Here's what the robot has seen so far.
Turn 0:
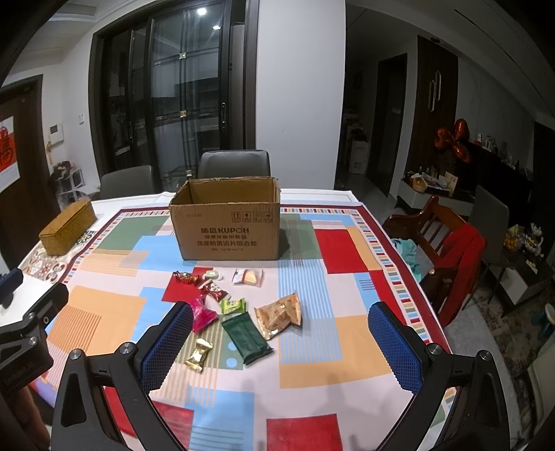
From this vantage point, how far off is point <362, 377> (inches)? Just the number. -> 10.3
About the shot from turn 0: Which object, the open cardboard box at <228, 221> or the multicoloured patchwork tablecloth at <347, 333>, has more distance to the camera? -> open cardboard box
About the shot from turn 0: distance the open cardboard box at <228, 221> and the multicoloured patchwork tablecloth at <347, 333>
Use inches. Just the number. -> 12.1
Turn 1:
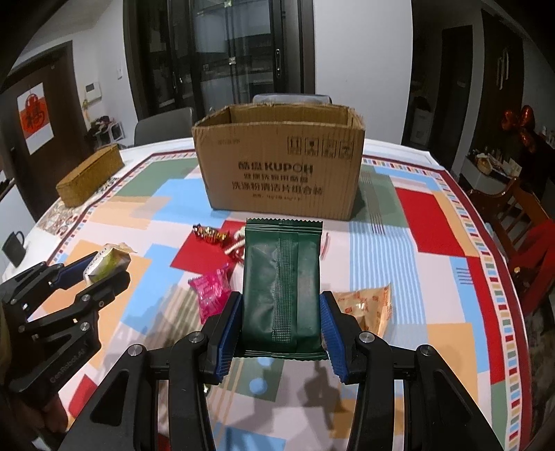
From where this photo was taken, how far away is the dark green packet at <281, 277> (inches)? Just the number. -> 4.6
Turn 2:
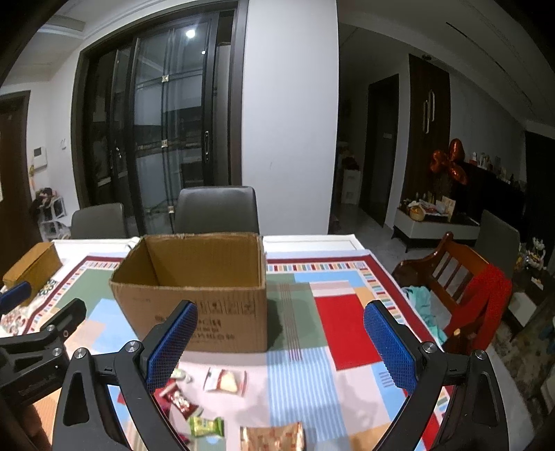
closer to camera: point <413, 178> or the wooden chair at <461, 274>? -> wooden chair at <461, 274>
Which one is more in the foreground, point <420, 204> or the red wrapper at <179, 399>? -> red wrapper at <179, 399>
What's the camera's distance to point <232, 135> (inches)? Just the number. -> 45.9
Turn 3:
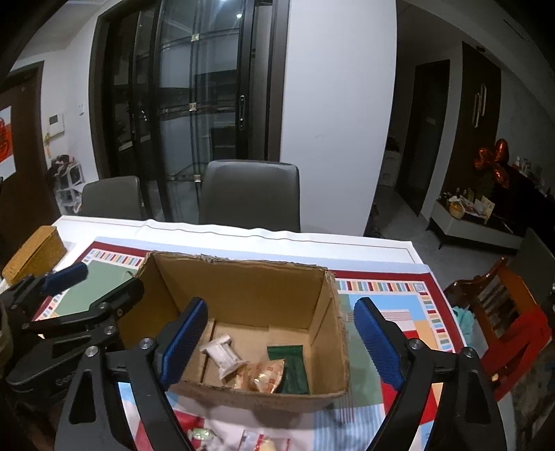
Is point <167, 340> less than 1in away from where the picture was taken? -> nope
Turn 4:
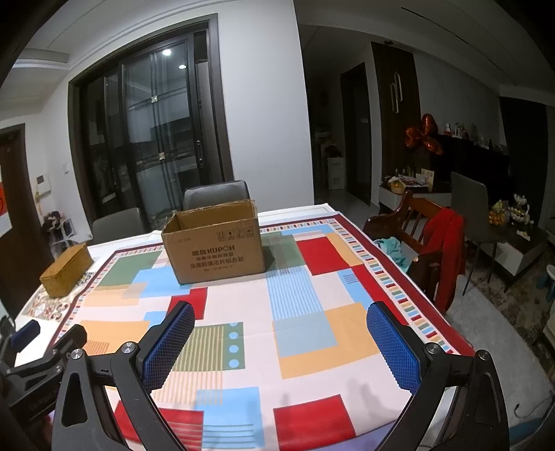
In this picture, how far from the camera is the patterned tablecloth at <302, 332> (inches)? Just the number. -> 13.8
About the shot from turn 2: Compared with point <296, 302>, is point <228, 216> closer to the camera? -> nope
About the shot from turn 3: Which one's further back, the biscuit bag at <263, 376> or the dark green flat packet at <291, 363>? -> dark green flat packet
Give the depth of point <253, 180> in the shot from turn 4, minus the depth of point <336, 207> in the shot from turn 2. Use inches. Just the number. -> -68.1
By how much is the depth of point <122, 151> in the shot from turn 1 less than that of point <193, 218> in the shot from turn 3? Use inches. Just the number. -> 32.2
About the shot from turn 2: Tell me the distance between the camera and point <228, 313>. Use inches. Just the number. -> 10.1
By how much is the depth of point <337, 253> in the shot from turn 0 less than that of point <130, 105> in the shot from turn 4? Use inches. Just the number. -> 25.9
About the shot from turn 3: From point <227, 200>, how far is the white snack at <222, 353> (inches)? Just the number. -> 24.1
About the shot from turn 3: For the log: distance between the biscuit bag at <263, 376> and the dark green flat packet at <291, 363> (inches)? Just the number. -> 2.0
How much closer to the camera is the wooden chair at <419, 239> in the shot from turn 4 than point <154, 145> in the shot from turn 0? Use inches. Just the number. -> 27.1
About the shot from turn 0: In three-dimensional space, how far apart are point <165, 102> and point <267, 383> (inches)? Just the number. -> 72.3
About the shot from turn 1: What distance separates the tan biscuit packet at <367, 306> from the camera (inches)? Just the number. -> 7.0
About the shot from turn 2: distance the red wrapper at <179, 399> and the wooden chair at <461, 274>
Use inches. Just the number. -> 96.6
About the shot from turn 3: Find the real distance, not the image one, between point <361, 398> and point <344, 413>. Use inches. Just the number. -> 1.4
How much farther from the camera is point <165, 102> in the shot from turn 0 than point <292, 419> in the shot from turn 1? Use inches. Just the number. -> 43.2
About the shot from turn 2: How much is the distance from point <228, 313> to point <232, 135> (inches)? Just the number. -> 46.5
